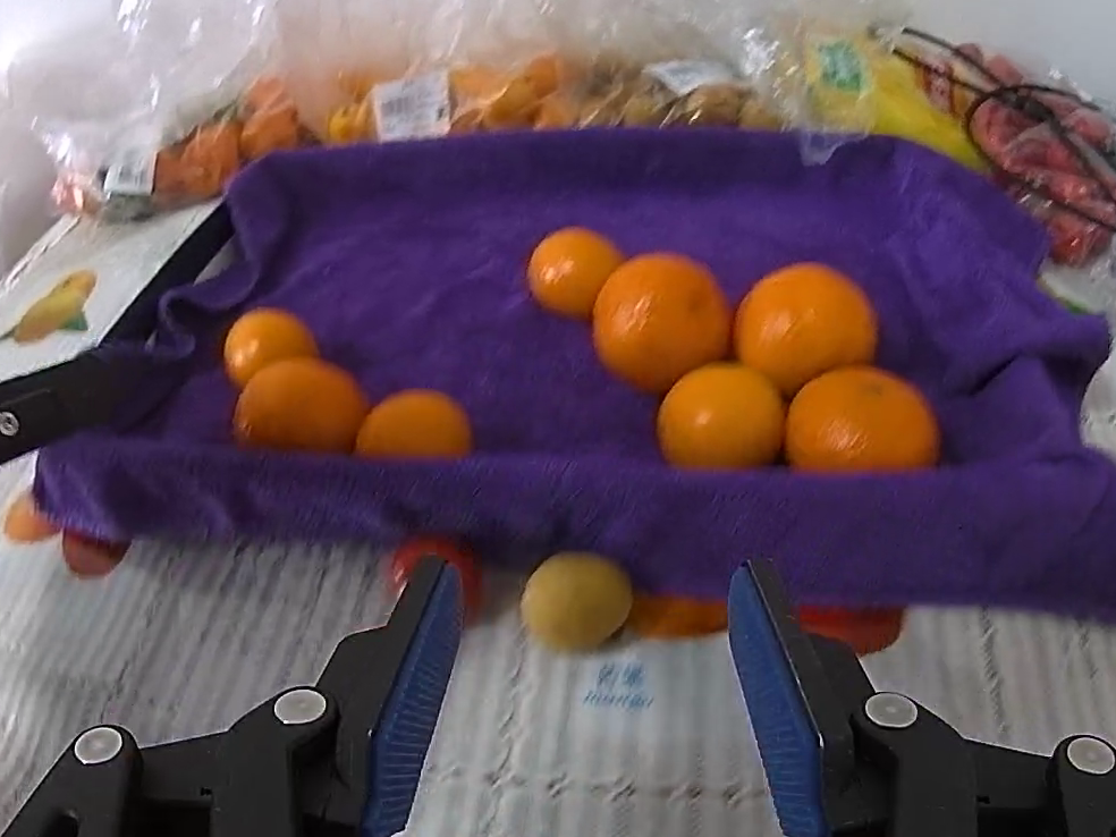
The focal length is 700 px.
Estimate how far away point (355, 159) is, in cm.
31.9
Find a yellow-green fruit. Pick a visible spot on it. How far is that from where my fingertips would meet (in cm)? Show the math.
Where the fingertips would meet: pixel (600, 589), depth ≈ 12.9 cm
Yellow-green fruit: pixel (578, 595), depth ≈ 15.9 cm
Ahead = object depth - fingertip depth = 15.9 - 12.9 = 3.0 cm
Right of the fingertips ≈ -0.5 cm
Down from the fingertips ≈ 1.0 cm
Straight-line distance = sqrt(ahead^2 + right^2 + down^2) = sqrt(3.0^2 + (-0.5)^2 + 1.0^2) = 3.2 cm
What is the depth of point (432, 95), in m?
0.37
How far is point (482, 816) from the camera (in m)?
0.14
